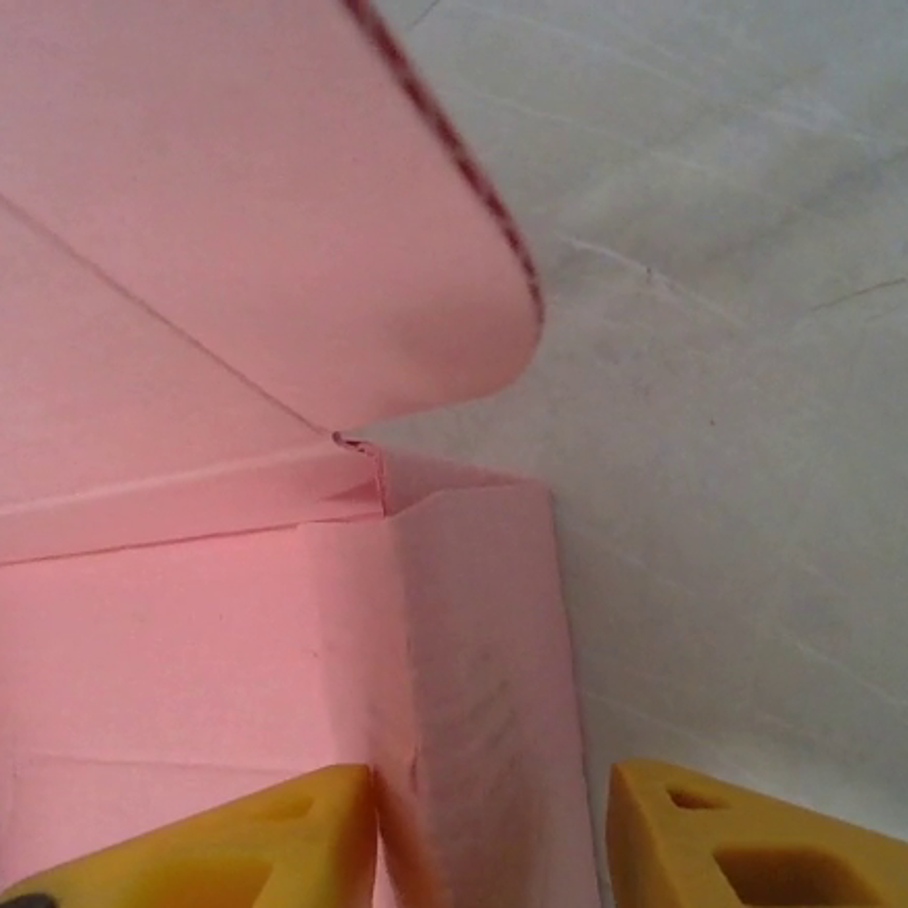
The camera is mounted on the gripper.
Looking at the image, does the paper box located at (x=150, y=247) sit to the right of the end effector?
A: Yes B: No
B
